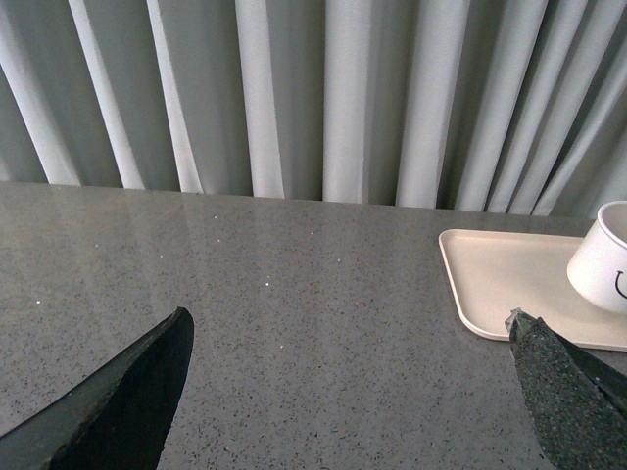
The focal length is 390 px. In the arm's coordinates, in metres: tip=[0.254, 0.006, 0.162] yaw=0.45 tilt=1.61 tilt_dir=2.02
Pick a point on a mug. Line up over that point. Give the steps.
Mug: pixel (602, 258)
Spot straight below the gripper: below the picture
Offset right in the picture ≈ 0.281 m
Offset up in the picture ≈ 0.248 m
Picture right, in the arm's axes = (cos(yaw), sin(yaw)) = (cos(0.45), sin(0.45)) = (0.900, 0.435)
Picture up, in the arm's axes = (-sin(yaw), cos(yaw)) = (-0.435, 0.900)
Move = offset right * picture right + offset up * picture up = 0.281 * (0.900, 0.435) + 0.248 * (-0.435, 0.900) = (0.145, 0.345) m
Target = tip + move = (0.254, 0.006) + (0.145, 0.345) = (0.399, 0.351) m
Length of the move = sqrt(0.145^2 + 0.345^2) = 0.374 m
Lined up before the move (within 0.02 m)? 0.374 >= 0.02, so no
